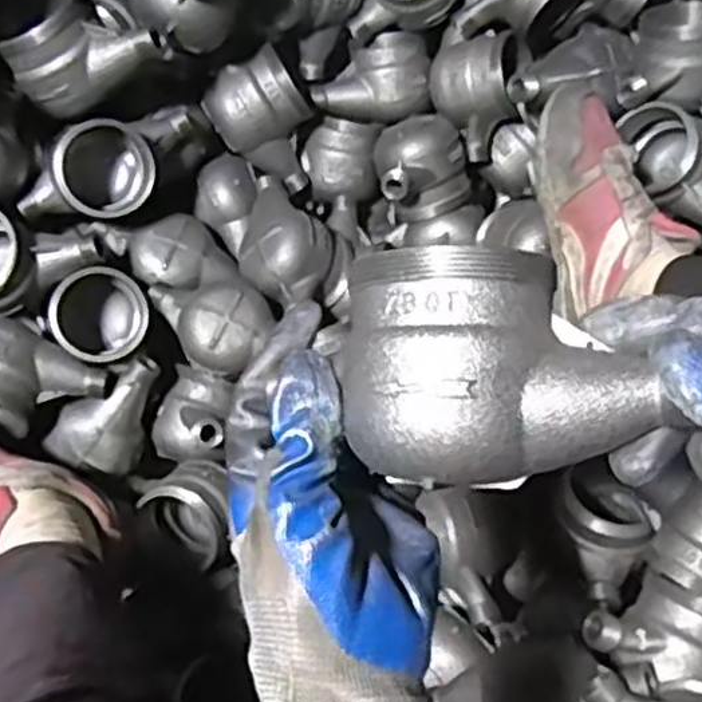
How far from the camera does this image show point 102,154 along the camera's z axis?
0.768 meters

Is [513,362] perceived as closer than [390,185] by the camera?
Yes

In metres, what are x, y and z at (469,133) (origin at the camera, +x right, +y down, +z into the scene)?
(0.113, -0.207, 0.825)

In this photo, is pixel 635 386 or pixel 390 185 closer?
pixel 635 386

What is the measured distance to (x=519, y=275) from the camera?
11.79 inches

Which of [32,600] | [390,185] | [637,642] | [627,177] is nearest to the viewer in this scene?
[32,600]

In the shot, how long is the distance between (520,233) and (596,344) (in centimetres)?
47.0

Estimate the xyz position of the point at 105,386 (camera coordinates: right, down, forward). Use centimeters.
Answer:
(-20.5, 3.0, 72.3)

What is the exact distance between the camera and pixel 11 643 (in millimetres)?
404

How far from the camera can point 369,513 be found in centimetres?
33.3

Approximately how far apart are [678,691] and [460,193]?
1.551 feet

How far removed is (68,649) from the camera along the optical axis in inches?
16.38

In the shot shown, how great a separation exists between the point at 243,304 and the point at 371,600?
456 mm

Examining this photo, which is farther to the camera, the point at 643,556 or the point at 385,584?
the point at 643,556

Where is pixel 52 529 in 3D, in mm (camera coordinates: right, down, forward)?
(-200, 120, 581)

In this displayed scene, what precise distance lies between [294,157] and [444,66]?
0.162 m

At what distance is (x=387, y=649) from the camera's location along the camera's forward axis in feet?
0.990

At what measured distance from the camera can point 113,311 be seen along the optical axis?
786mm

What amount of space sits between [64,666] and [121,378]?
0.361 metres

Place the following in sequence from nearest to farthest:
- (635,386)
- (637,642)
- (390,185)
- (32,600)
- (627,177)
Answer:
(635,386) < (32,600) < (637,642) < (627,177) < (390,185)

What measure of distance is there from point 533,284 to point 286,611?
0.142m

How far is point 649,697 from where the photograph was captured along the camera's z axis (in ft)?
1.747

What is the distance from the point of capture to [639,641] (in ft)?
1.872
